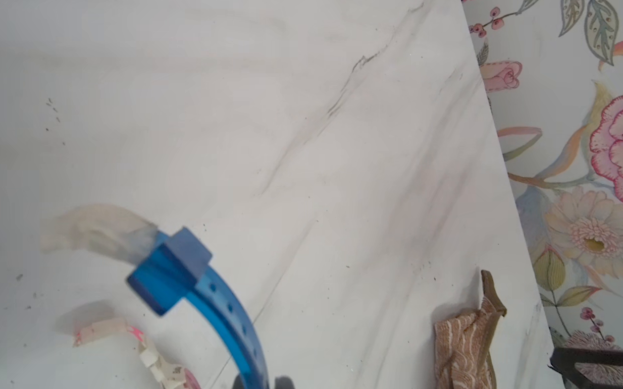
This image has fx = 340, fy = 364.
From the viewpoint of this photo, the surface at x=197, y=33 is 23.3 cm away.
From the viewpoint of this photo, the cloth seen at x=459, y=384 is 30.4 cm away.
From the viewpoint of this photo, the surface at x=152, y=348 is 16.4 cm away.
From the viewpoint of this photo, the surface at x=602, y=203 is 54.2 cm away.
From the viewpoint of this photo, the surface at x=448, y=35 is 50.4 cm away.
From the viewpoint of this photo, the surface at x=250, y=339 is 6.7 cm away.
